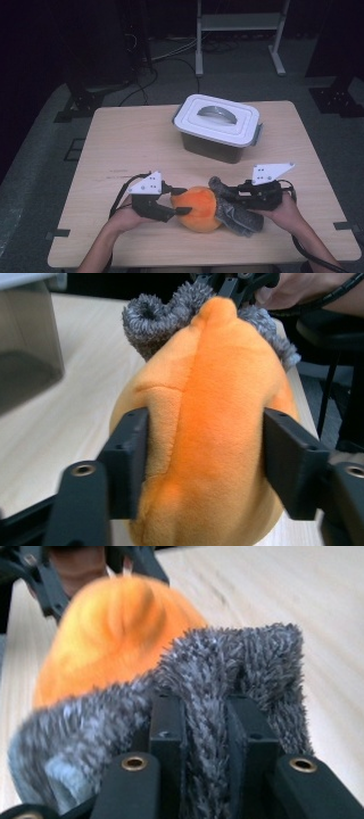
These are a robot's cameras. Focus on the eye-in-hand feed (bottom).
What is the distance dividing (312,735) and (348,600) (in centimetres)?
22.3

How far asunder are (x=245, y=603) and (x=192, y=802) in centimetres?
34.5

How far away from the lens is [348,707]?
10.26 inches

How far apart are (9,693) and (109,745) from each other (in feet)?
0.82

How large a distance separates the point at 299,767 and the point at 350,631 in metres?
0.32

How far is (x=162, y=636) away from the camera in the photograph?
13.3cm

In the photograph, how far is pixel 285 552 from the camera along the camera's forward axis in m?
0.50

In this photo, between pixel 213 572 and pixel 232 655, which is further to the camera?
pixel 213 572

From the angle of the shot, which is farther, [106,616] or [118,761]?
[106,616]

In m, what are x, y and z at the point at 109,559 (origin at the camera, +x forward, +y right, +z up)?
(0.239, -0.055, 0.093)

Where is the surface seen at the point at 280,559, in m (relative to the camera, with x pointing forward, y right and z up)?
(0.483, 0.147, 0.184)

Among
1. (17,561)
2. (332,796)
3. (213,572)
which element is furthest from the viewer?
(213,572)

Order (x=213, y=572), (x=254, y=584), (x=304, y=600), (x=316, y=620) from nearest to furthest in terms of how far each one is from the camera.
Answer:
(x=316, y=620), (x=304, y=600), (x=254, y=584), (x=213, y=572)

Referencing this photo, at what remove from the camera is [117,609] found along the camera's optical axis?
12.1 cm

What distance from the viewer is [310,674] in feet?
0.96

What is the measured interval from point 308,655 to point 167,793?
275 millimetres

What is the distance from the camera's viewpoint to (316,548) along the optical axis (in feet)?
1.66

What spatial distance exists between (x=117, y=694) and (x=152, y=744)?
3.0 centimetres

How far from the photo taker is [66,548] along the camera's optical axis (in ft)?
0.74

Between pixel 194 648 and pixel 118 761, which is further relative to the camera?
pixel 194 648

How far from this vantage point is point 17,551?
0.18 metres

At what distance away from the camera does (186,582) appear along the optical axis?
1.441ft

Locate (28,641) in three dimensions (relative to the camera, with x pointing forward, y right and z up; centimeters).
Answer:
(35.5, -17.7, 4.7)
